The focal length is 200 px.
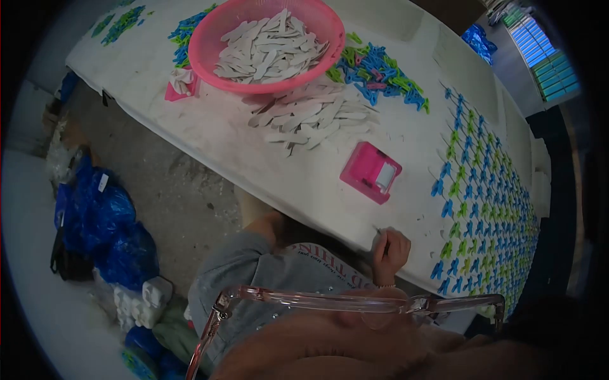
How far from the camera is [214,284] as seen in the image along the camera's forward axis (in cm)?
18.4

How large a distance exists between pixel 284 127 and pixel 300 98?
0.085 m

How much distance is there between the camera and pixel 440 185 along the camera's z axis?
1.363ft

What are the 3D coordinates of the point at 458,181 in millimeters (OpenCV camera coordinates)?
(452, -40, 421)

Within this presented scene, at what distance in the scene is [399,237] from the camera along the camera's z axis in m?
0.374

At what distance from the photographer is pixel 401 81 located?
398 millimetres

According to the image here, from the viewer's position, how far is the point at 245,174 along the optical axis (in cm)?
40.8

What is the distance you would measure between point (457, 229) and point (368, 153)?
34.9 cm

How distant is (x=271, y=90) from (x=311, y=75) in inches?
3.21

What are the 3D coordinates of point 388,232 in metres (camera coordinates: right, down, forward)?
(0.190, 0.081, 0.384)

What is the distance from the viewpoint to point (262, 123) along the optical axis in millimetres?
404

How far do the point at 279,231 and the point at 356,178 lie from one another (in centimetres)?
23.2

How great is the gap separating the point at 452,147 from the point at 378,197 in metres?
0.311

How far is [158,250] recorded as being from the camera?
1.172m

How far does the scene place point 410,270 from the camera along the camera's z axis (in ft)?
1.401

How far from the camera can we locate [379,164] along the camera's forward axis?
0.386 meters

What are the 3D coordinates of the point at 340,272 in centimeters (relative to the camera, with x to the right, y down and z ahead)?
(6.8, 13.0, 30.5)
